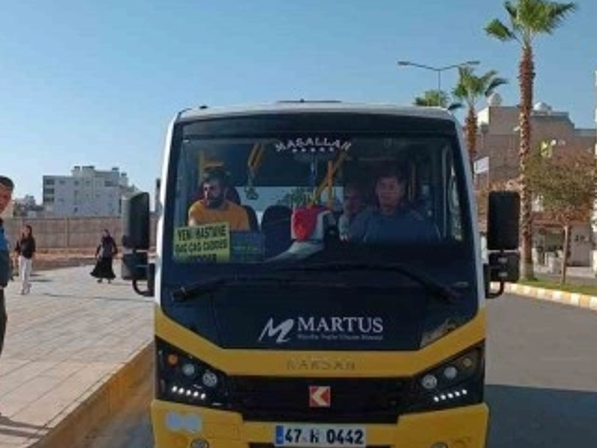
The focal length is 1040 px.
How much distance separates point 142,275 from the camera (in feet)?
24.1

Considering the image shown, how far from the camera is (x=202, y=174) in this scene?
681 cm

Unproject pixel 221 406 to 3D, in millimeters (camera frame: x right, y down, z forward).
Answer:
(-451, 1053, 6019)

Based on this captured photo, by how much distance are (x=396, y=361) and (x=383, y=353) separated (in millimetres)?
83

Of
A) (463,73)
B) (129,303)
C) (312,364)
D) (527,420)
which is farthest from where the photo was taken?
(463,73)

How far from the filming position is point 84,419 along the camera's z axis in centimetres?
846

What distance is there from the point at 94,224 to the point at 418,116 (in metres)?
65.1

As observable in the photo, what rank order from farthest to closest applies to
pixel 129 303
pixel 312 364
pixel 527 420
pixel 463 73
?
1. pixel 463 73
2. pixel 129 303
3. pixel 527 420
4. pixel 312 364

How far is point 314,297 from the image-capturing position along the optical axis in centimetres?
609

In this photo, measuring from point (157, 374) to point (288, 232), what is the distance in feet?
3.98

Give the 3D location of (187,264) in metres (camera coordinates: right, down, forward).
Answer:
(-0.69, 0.25, 6.41)

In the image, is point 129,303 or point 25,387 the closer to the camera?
point 25,387

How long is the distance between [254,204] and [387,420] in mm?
1619

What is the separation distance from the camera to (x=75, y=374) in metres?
10.5

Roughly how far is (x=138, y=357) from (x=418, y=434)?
707 centimetres

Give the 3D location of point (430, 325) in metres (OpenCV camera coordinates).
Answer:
(0.75, 0.58, 6.08)

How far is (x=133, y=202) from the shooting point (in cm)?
709

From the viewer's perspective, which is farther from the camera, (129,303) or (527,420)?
(129,303)

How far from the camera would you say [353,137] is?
22.5 feet

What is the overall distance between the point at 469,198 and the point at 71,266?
41.7m

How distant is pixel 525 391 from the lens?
11.3m

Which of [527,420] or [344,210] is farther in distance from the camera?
[527,420]

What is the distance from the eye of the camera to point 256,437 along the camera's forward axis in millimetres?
5959
